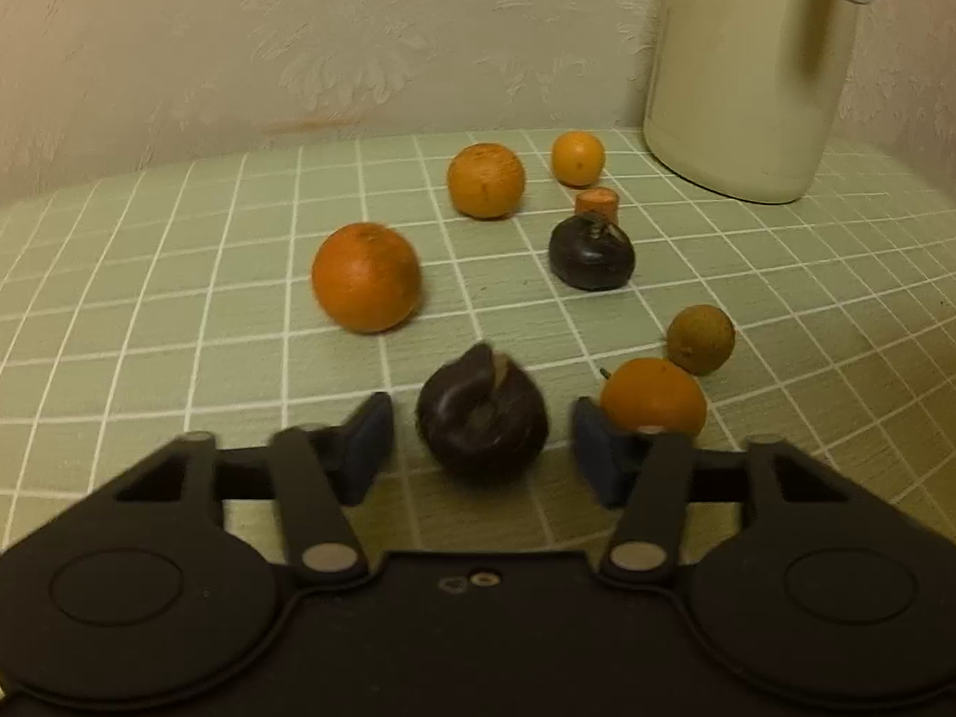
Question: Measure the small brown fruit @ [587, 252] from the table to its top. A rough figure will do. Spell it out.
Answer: one inch

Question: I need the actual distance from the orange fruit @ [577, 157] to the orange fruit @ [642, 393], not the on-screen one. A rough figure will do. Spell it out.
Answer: seven inches

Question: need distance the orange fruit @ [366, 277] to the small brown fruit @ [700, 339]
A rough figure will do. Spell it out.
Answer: five inches

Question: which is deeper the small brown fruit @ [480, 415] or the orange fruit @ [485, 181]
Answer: the orange fruit

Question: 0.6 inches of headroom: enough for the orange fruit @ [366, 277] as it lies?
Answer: no

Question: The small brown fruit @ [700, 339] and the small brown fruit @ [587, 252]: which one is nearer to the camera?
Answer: the small brown fruit @ [700, 339]

